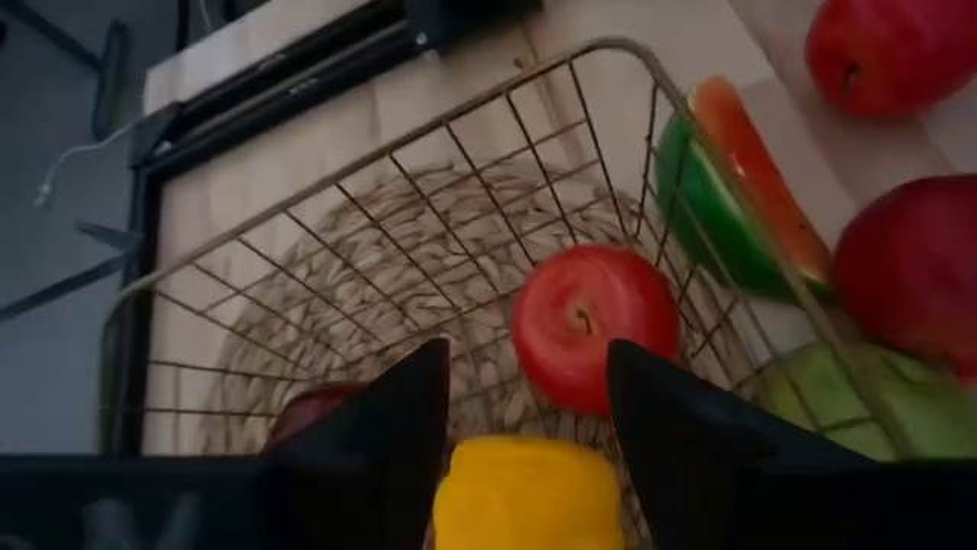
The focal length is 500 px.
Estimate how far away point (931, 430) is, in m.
0.180
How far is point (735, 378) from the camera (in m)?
0.256
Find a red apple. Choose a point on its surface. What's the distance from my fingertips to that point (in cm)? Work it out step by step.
Where the fingertips would meet: pixel (537, 366), depth ≈ 11.0 cm
Red apple: pixel (593, 324), depth ≈ 21.6 cm
Forward = object depth - fingertip depth = 21.6 - 11.0 = 10.6 cm
Right of the fingertips ≈ 3.4 cm
Down from the fingertips ≈ 0.1 cm
Distance = sqrt(forward^2 + right^2 + down^2) = sqrt(10.6^2 + 3.4^2 + 0.1^2) = 11.1 cm
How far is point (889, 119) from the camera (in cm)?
28.0
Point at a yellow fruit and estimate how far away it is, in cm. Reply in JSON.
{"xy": [525, 492], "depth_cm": 20.7}
